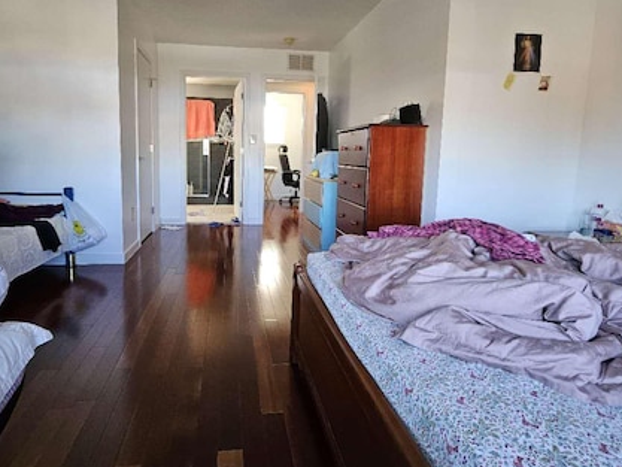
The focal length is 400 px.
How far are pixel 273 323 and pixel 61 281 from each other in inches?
72.5

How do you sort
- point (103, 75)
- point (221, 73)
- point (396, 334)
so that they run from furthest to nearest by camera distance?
point (221, 73)
point (103, 75)
point (396, 334)

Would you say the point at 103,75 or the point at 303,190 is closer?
the point at 103,75

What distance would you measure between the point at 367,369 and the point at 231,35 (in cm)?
458

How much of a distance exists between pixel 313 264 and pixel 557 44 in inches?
95.1

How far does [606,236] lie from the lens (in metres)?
2.63

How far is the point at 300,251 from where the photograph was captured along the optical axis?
4.29 metres

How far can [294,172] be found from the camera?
25.3ft

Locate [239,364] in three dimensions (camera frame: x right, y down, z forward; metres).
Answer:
(-0.36, 0.62, 1.95)

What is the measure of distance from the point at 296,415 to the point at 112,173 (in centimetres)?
270

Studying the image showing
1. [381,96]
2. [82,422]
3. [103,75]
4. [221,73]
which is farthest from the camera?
[221,73]

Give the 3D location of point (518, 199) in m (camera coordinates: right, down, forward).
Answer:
(1.45, -0.26, 2.98)

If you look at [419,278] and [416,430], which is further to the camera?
[419,278]

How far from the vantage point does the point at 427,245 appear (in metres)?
1.47

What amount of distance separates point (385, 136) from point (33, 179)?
2925mm

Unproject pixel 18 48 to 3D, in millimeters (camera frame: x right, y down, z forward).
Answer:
(-2396, -1513, 2934)

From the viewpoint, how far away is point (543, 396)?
85cm

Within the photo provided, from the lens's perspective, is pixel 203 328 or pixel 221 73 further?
pixel 221 73

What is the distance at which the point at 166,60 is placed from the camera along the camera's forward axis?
489cm

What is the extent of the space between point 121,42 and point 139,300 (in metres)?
2.25

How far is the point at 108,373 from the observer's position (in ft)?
5.89

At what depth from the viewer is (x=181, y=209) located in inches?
211

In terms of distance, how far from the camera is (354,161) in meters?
3.22
